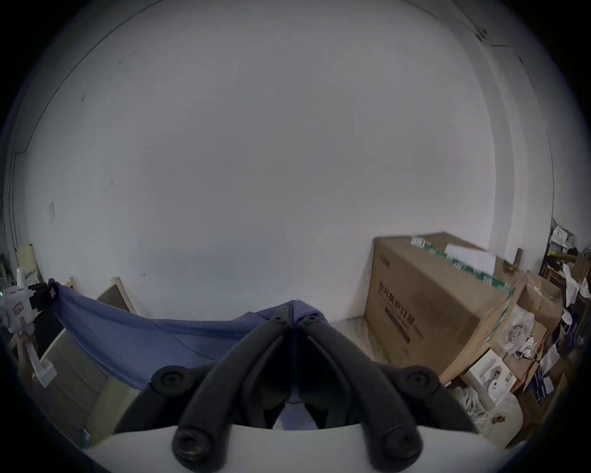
Tell me the distance between the surface at (187, 314) and the surface at (368, 284). (Unit: millimeters)

1039

Depth of the surface at (412, 183) from the viewer in millimeters?

706

quick q: the surface at (311, 143) farther from cam than the surface at (368, 284)? Return a boolean.

False

Guess how far the surface at (187, 314) is from the lens. (Unit: millimeters)

820

